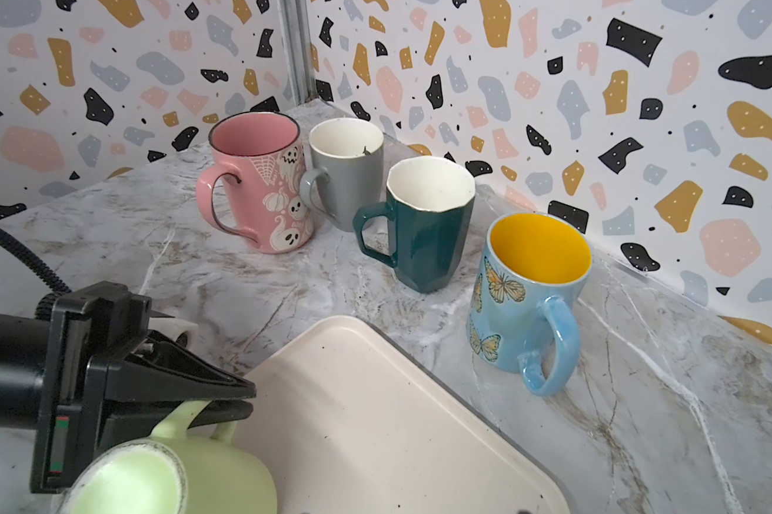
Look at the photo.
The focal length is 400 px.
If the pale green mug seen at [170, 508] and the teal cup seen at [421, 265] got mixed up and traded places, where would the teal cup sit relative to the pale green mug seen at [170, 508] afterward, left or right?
Left

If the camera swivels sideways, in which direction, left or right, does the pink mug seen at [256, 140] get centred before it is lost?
Left

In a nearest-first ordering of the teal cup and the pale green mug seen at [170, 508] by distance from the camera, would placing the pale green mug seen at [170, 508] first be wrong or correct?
Correct

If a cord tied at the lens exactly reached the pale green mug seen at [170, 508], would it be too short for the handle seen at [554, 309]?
Yes

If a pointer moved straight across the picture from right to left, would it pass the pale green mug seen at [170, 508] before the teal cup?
No

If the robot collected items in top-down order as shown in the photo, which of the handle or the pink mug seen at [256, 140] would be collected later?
The handle

